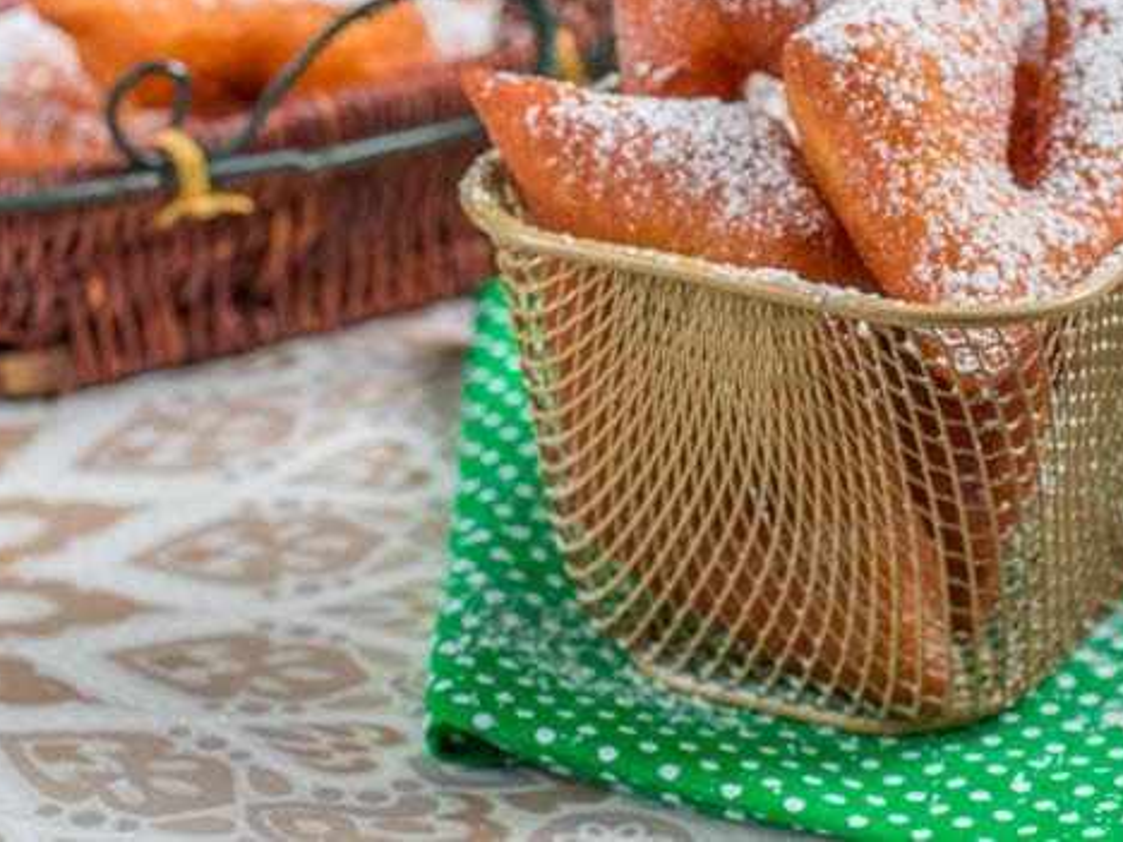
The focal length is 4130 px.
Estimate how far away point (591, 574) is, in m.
0.680
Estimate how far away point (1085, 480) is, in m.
0.663
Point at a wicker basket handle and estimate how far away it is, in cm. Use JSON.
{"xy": [298, 70], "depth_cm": 73.9}
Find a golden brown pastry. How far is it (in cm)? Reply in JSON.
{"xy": [958, 99], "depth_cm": 63.4}
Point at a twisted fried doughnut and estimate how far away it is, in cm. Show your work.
Location: (257, 22)
Endpoints: (32, 3), (493, 27)
Size in pixels = √((493 − 32)² + (27 − 3)²) = 462 px
True size ≈ 8.6 cm
Distance from the camera = focal length × true size / size in pixels = 4130 × 8.6 / 462 = 76.9 cm
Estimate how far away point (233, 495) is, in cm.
73.6
